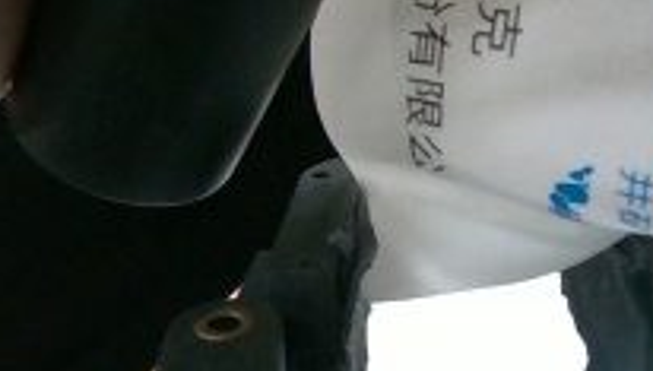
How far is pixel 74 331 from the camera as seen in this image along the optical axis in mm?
917

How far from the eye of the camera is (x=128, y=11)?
0.275ft

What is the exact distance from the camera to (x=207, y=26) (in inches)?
3.37

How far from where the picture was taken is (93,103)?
93 mm

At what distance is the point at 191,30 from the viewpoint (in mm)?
86

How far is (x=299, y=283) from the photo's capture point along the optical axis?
0.087 meters
